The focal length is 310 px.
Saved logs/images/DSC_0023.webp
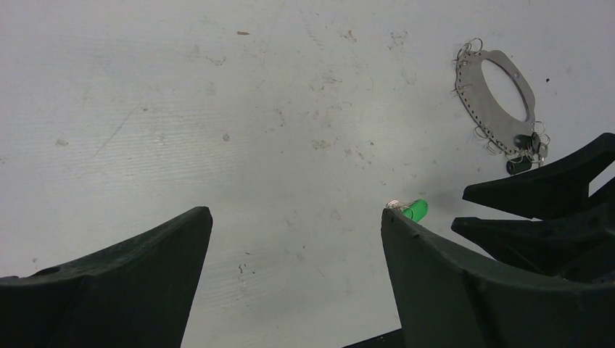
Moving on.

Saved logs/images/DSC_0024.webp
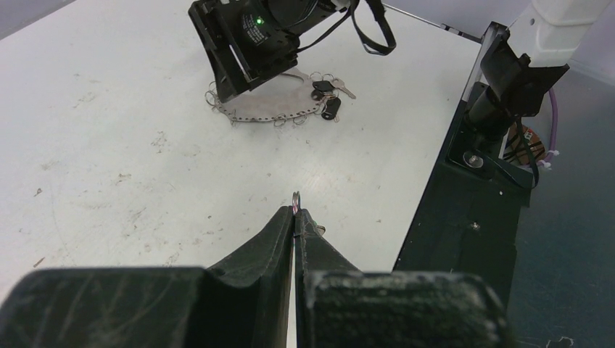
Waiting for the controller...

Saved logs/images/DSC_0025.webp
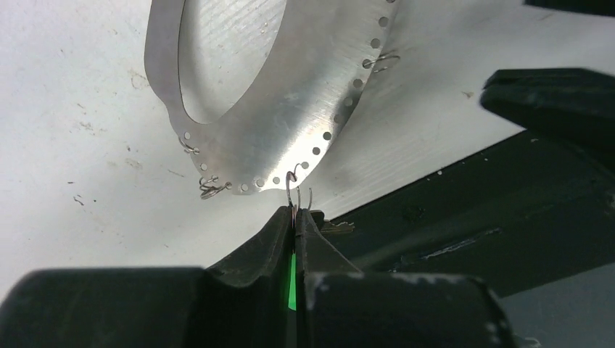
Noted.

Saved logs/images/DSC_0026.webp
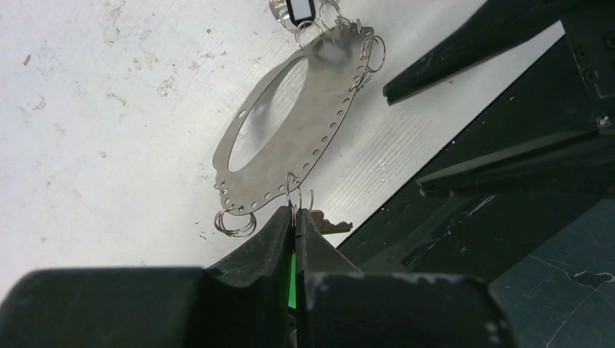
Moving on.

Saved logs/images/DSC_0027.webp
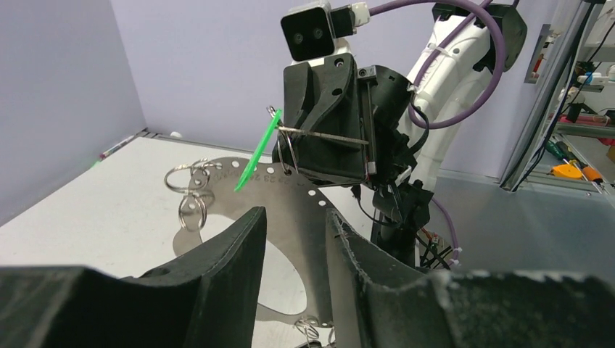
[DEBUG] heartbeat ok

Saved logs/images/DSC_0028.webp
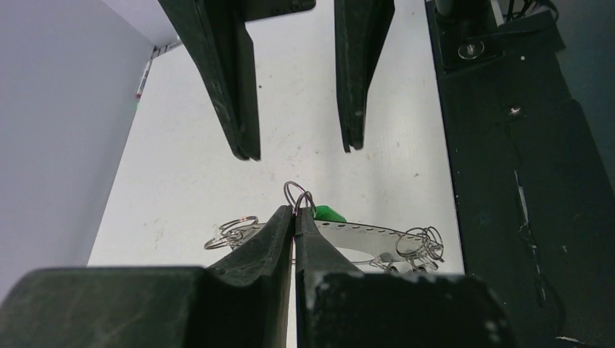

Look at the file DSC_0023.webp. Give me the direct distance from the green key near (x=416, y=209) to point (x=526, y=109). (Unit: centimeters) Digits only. 25.5
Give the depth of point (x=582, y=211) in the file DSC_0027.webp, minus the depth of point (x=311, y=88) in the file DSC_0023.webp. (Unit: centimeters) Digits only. 32.3
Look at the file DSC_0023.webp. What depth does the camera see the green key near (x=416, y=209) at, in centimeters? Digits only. 38.1
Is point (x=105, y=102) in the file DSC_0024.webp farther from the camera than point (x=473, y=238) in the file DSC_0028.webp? Yes.
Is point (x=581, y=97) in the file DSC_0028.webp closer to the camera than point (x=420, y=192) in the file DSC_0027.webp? Yes.
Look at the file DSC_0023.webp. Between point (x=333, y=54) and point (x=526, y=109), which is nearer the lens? point (x=333, y=54)
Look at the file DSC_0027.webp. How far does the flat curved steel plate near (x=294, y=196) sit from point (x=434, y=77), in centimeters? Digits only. 30.5
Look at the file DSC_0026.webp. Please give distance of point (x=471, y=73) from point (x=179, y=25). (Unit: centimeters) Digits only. 25.5
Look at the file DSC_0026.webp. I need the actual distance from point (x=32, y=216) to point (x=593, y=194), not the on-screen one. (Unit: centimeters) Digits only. 47.1
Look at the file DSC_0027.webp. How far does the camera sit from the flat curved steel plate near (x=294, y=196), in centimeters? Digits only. 16.1
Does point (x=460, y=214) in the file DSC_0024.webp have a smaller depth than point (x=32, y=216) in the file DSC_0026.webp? No.
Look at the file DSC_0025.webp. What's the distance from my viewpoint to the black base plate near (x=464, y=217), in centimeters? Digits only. 21.9
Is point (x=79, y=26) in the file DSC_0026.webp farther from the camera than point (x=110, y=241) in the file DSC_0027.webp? No.
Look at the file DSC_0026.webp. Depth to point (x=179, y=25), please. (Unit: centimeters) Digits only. 27.5
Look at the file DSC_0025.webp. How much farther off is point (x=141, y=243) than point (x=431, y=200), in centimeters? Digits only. 3.7
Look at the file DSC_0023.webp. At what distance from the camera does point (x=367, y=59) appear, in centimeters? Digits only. 37.2
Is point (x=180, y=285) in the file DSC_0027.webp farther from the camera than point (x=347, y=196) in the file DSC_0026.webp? No.
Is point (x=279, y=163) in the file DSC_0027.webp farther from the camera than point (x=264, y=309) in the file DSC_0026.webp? Yes.
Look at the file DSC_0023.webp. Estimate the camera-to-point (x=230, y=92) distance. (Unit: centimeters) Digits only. 31.5
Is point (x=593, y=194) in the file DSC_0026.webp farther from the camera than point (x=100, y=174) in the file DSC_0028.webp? No.
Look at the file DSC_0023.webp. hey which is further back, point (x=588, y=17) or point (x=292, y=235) point (x=588, y=17)
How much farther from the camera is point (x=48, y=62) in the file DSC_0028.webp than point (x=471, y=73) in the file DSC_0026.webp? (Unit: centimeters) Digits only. 41.4
